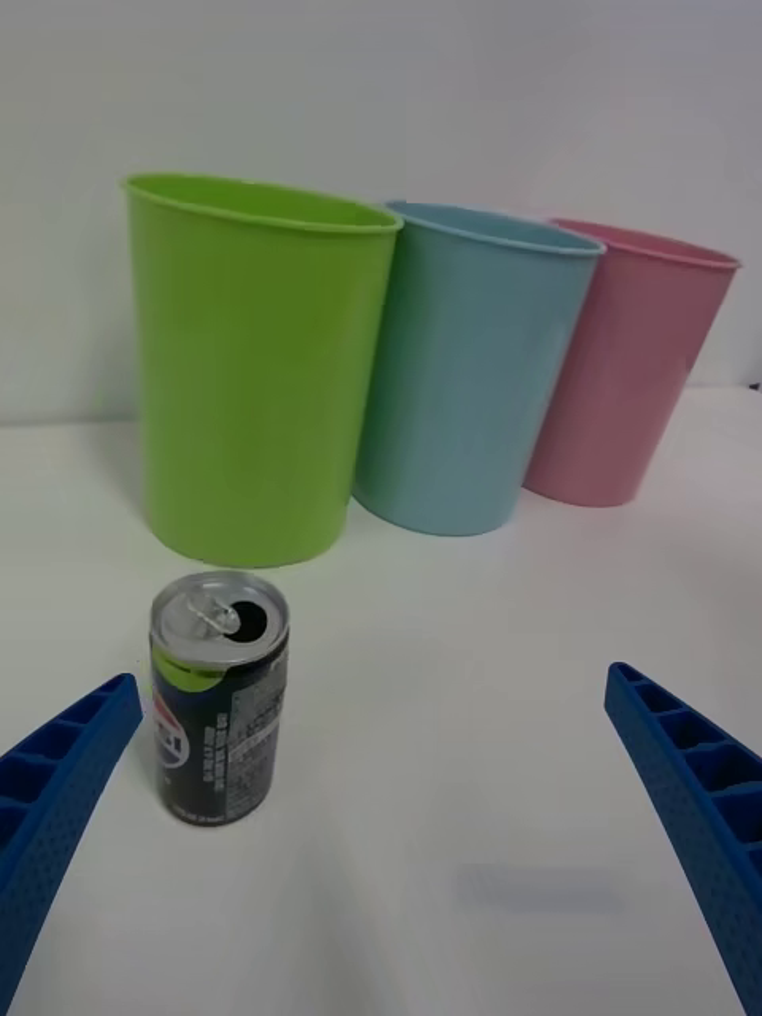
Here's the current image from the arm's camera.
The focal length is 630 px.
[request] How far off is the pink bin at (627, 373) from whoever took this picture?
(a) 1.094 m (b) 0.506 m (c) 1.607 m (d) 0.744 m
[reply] (b)
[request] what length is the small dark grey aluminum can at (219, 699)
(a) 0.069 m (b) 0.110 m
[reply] (b)
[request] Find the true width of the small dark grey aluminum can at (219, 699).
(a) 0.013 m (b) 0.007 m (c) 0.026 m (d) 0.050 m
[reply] (d)
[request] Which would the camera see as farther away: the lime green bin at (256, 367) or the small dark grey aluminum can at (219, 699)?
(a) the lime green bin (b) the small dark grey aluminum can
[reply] (a)
